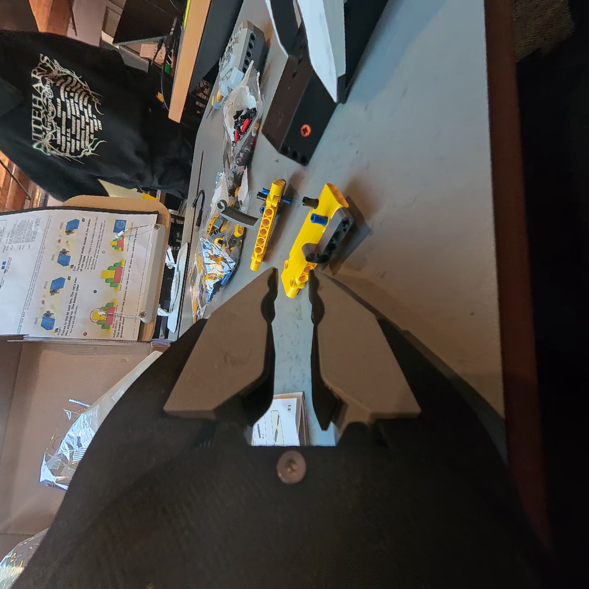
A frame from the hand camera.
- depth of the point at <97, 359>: 437 millimetres.
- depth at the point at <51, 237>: 530 millimetres.
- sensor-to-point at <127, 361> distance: 436 millimetres.
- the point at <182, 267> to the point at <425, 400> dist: 656 millimetres.
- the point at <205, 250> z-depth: 277 millimetres.
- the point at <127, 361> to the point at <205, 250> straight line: 302 millimetres.
